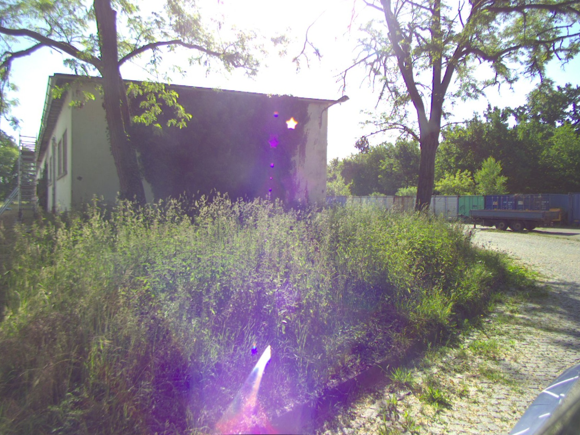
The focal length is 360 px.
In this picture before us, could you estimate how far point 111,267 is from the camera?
4259 millimetres

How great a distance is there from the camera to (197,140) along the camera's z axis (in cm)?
1188

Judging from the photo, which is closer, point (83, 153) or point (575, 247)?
point (83, 153)

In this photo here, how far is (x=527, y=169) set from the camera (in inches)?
1877

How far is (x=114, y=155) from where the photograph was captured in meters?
7.79

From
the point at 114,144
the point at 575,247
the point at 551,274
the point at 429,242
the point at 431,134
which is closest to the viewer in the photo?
the point at 429,242

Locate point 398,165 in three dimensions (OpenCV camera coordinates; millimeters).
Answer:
(17923, -8378, 61081)

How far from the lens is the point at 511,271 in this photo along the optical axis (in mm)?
8985

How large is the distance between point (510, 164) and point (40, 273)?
54.9 meters

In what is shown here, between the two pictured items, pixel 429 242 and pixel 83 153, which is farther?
pixel 83 153

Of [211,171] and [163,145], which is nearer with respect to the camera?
[163,145]

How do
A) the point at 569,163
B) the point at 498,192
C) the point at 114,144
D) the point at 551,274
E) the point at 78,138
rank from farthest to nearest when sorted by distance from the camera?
the point at 569,163, the point at 498,192, the point at 78,138, the point at 551,274, the point at 114,144

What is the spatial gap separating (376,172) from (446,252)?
66.2m

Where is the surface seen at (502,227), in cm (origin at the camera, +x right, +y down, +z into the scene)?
(1390, 61, 2464)

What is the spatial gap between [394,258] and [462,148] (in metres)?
55.4

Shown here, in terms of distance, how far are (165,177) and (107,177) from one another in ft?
5.69

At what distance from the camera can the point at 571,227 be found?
27.2 m

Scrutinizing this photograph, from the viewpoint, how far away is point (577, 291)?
23.2ft

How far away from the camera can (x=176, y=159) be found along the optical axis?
11.5m

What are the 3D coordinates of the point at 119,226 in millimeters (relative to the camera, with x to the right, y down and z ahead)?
(-2569, 131, 5247)

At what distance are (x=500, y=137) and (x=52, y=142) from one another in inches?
2136

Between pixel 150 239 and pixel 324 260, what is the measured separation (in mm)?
2474

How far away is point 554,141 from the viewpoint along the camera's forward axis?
162 feet
